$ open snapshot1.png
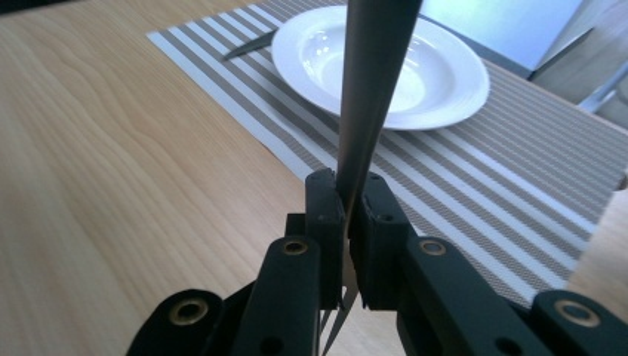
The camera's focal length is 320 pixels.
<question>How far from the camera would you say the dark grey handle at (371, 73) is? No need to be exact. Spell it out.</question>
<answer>two inches</answer>
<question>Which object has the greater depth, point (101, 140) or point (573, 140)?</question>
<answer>point (573, 140)</answer>
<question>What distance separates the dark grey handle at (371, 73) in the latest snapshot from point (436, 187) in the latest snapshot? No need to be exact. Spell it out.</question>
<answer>nine inches</answer>
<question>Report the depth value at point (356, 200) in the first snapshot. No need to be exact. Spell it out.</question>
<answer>three inches</answer>
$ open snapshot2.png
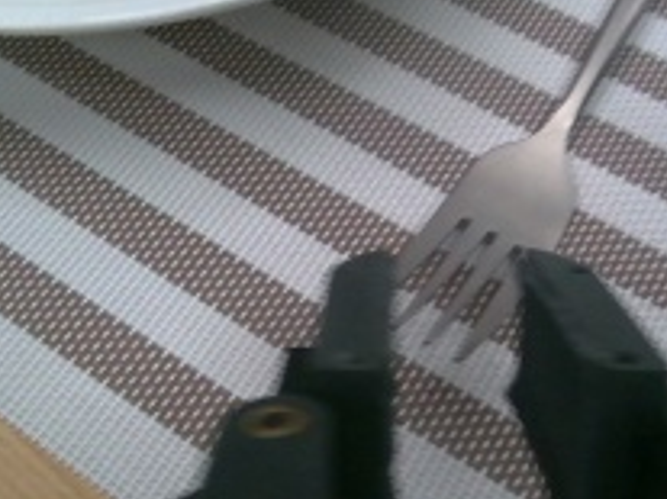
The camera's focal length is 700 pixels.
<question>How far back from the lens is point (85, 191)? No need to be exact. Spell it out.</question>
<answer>six inches</answer>
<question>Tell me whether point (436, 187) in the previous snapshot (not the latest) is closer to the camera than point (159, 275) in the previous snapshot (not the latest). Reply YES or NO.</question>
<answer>NO</answer>
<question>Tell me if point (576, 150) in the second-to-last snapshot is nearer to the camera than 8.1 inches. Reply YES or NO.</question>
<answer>NO</answer>
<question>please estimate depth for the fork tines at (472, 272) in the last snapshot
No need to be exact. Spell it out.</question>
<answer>five inches</answer>
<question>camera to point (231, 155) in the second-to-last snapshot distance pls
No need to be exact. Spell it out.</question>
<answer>ten inches</answer>
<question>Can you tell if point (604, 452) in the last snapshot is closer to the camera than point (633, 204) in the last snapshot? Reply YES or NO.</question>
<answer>YES</answer>
